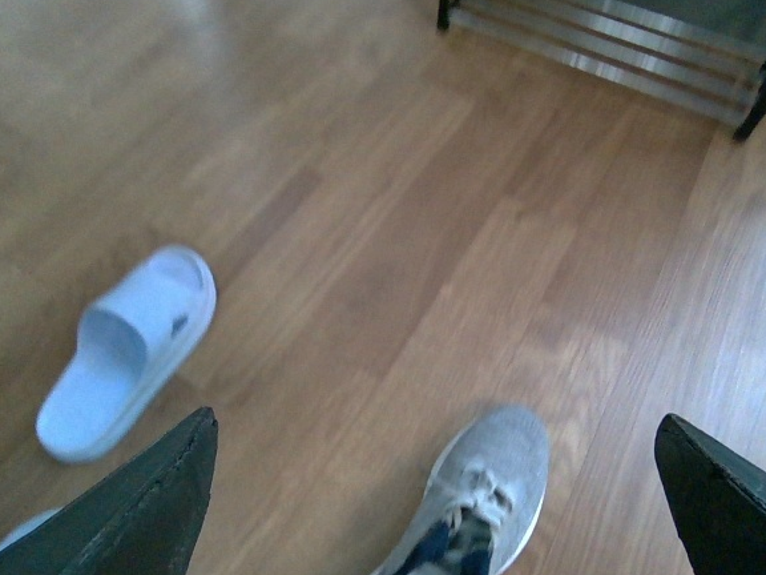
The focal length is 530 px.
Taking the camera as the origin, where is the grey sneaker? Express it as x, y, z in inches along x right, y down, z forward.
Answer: (2.3, 6.4, 15.6)
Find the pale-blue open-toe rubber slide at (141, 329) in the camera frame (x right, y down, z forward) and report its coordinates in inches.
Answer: (-9.4, 0.8, 19.7)
